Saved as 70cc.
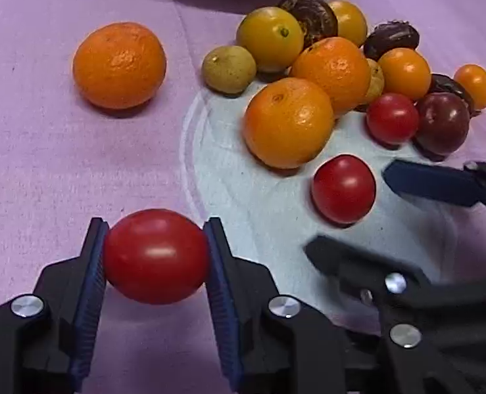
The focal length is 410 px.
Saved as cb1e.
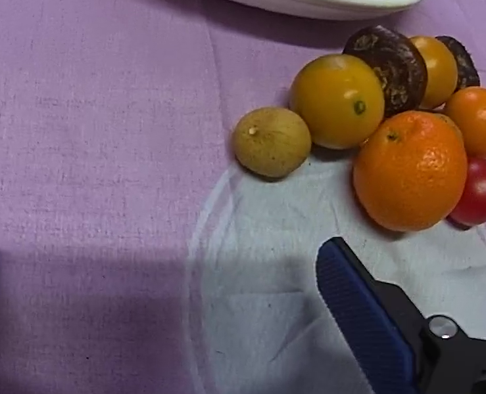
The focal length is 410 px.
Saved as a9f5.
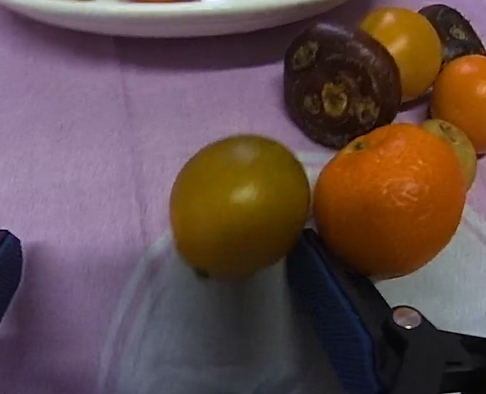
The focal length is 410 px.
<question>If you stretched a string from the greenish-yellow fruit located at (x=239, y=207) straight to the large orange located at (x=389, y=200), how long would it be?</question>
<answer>3.7 cm</answer>
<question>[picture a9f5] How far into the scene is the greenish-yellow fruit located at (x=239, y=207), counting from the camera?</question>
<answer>9.8 cm</answer>
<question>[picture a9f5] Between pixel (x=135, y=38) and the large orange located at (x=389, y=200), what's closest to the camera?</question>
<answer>the large orange located at (x=389, y=200)</answer>
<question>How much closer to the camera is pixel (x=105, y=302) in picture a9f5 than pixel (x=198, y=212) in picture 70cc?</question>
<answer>5.7 cm</answer>
